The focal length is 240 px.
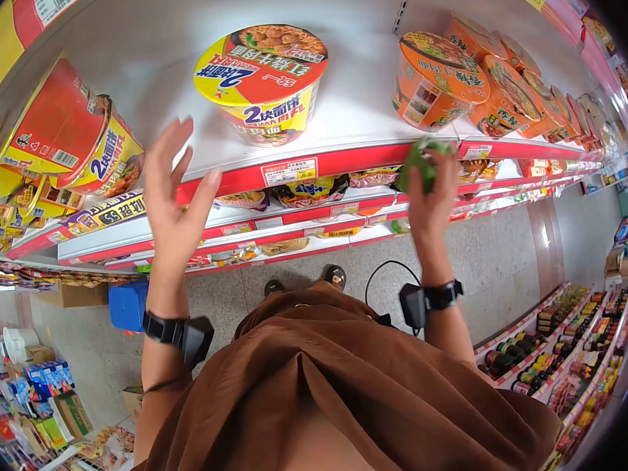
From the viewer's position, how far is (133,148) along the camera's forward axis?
0.24 metres

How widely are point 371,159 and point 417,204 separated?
88mm

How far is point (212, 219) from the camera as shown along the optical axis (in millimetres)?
559

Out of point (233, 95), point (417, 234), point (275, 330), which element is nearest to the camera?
point (275, 330)

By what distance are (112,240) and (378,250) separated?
128.5 cm

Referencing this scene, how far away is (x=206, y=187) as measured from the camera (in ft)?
0.69

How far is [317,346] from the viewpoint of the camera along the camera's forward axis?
146mm

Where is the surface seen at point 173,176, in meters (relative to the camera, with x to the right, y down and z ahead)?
(-0.163, -0.068, 0.242)

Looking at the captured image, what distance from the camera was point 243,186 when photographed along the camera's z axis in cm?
30.1

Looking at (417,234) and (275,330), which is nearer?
(275,330)

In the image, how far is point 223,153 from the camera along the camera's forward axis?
28.7cm

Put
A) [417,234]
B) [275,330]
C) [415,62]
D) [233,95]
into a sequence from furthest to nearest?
[417,234] > [415,62] > [233,95] > [275,330]

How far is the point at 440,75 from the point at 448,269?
0.26 meters

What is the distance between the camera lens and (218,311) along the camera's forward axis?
1218mm

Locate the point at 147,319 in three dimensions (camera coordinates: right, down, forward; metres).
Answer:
(-0.199, 0.105, 0.229)

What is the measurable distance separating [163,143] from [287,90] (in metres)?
0.13

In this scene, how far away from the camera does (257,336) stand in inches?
6.06

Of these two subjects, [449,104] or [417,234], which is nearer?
[449,104]

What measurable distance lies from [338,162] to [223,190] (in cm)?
15.7

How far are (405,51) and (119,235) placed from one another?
2.879 feet

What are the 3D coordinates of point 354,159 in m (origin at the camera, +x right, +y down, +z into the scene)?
(0.056, -0.102, 0.313)

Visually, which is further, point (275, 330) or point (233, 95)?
point (233, 95)

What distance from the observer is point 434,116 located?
10.50 inches
